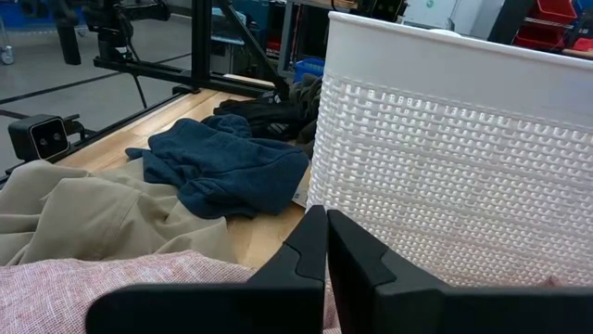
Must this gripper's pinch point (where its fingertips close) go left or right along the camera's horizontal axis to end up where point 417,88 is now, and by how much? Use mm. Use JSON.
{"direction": "right", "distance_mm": 37}

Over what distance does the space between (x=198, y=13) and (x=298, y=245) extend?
73.7 centimetres

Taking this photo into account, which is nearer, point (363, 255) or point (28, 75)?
point (363, 255)

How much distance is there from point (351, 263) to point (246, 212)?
0.883ft

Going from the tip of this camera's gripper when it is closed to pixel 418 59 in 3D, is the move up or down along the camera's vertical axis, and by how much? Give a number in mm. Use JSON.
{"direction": "up", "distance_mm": 60}

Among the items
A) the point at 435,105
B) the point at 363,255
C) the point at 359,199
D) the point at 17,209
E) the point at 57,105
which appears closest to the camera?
the point at 363,255

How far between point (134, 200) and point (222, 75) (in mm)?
668

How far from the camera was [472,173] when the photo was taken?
134 mm

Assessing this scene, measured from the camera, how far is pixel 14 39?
328.0 cm

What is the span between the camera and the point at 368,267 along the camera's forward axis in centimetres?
6.5

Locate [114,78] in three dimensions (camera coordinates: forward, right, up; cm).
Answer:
(309.1, -191.3, 94.3)

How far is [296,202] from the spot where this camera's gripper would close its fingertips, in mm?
265

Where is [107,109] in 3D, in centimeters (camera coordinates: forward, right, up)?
(238.5, -153.5, 48.3)

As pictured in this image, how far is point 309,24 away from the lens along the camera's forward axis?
2718mm

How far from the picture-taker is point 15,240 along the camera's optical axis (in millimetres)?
227

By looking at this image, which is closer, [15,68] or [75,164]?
[75,164]

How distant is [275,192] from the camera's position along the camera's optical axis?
13.14 inches

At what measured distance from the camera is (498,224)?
0.146 metres

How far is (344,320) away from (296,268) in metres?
0.029

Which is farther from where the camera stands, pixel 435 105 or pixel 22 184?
pixel 22 184

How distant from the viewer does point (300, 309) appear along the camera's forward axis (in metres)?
0.036

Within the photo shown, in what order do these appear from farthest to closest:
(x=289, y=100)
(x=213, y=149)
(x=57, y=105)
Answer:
1. (x=57, y=105)
2. (x=289, y=100)
3. (x=213, y=149)

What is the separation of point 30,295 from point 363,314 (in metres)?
0.136

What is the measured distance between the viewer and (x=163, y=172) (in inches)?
13.99

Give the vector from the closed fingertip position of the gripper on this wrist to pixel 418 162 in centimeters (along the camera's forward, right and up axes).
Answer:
(2.6, 4.3, 2.1)

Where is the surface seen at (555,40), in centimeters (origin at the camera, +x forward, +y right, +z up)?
(354.7, 306.0, 153.7)
